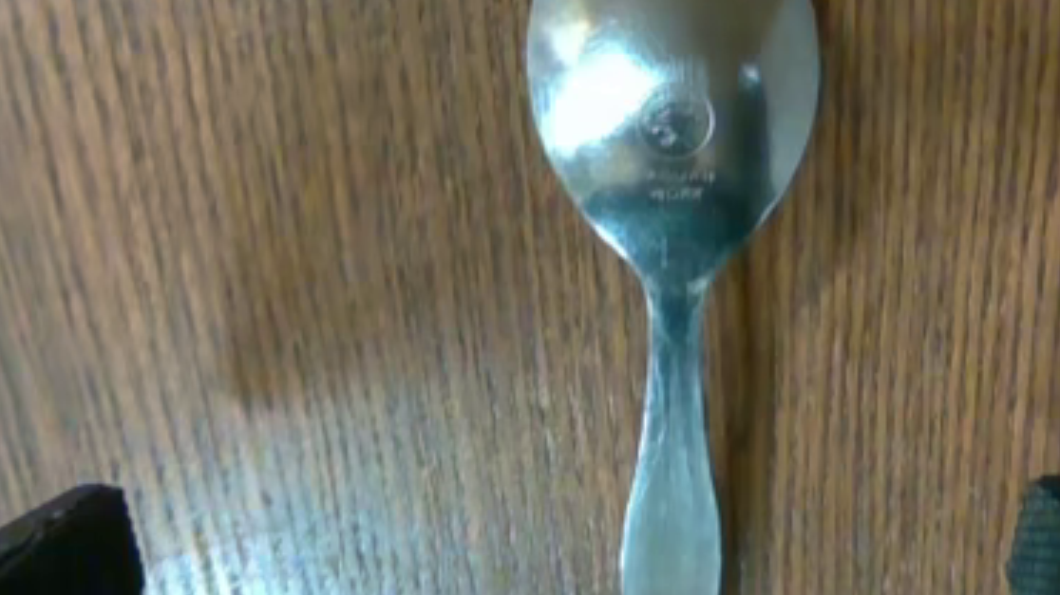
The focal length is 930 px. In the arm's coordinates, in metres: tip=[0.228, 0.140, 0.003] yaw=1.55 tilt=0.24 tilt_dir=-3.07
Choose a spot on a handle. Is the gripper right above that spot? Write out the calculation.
Handle: at (671, 528)
Spot straight below the gripper: (576, 458)
Error right in the picture ≈ 0.011 m
Error up in the picture ≈ -0.001 m
Picture right, in the arm's axes = (cos(yaw), sin(yaw)) = (cos(1.55), sin(1.55)) = (0.021, 1.000)
Picture up, in the arm's axes = (-sin(yaw), cos(yaw)) = (-1.000, 0.021)
Move = error right × picture right + error up × picture up = 0.011 × (0.021, 1.000) + (-0.001) × (-1.000, 0.021) = (0.001, 0.011) m
Target = tip + move = (0.228, 0.140) + (0.001, 0.011) = (0.229, 0.151) m
Distance to move = √(0.001² + 0.011²) = 0.011 m
Lined up (within 0.02 m)? 0.011 < 0.02, so yes
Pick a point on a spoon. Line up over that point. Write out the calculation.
Spoon: at (671, 21)
Spot straight below the gripper: (576, 458)
Error right in the picture ≈ 0.009 m
Error up in the picture ≈ 0.051 m
Picture right, in the arm's axes = (cos(yaw), sin(yaw)) = (cos(1.55), sin(1.55)) = (0.021, 1.000)
Picture up, in the arm's axes = (-sin(yaw), cos(yaw)) = (-1.000, 0.021)
Move = error right × picture right + error up × picture up = 0.009 × (0.021, 1.000) + 0.051 × (-1.000, 0.021) = (-0.051, 0.010) m
Target = tip + move = (0.228, 0.140) + (-0.051, 0.010) = (0.177, 0.150) m
Distance to move = √((-0.051)² + 0.010²) = 0.052 m
Lined up before moving (within 0.02 m)? 0.052 ≥ 0.02, so no
